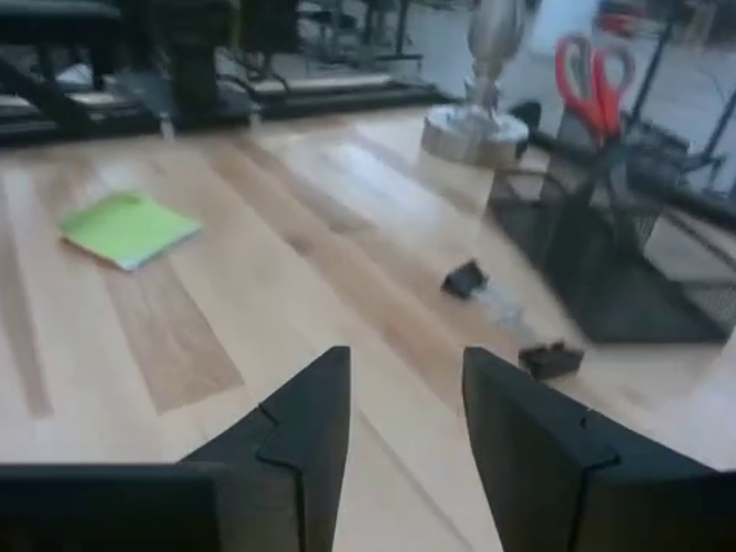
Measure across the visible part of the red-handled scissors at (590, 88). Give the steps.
True size: about 5.6 cm
Edges: (557, 80), (620, 96)
Size in pixels = sqrt((620 - 557)^2 + (96 - 80)^2) = 65 px
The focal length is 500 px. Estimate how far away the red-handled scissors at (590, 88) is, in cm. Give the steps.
Depth = focal length * true size / size in pixels = 500 * 5.6 / 65 = 43.1 cm
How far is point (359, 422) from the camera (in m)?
0.257
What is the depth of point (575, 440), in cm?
6.5
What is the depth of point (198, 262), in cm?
36.2
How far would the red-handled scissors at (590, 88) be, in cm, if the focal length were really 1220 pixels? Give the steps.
Depth = focal length * true size / size in pixels = 1220 * 5.6 / 65 = 105.1 cm
